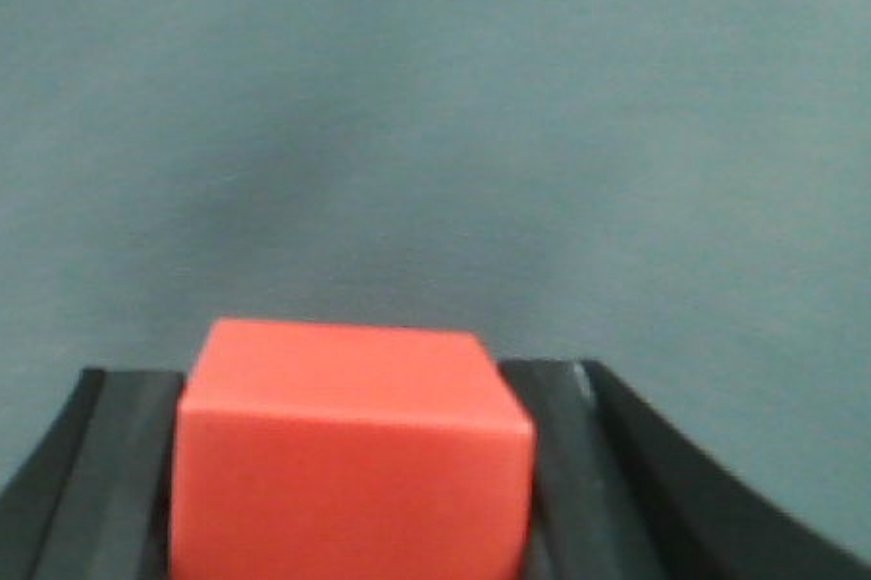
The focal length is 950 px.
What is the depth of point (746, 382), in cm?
32.8
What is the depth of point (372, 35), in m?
0.386
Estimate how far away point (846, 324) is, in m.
0.336
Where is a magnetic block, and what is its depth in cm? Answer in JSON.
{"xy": [353, 480], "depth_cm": 9.3}
